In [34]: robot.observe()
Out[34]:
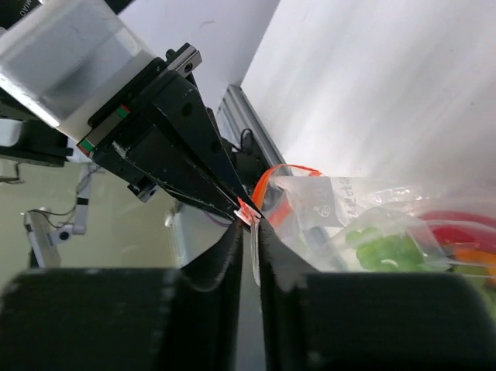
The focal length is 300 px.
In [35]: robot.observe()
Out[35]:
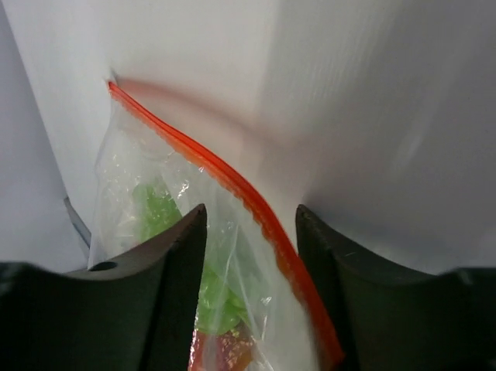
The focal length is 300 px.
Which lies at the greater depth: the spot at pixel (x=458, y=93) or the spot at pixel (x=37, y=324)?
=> The spot at pixel (x=458, y=93) sits farther back.
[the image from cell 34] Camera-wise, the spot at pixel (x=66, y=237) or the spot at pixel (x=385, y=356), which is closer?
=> Pretty sure it's the spot at pixel (x=385, y=356).
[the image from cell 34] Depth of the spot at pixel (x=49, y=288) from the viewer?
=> Estimated at 3.3 centimeters.
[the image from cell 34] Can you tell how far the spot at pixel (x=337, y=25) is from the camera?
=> Somewhere near 49.0 centimeters.
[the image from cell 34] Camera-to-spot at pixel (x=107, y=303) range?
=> About 3.2 centimeters from the camera.
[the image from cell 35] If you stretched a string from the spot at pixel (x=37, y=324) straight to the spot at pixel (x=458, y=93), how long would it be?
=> Looks like 9.8 centimeters.
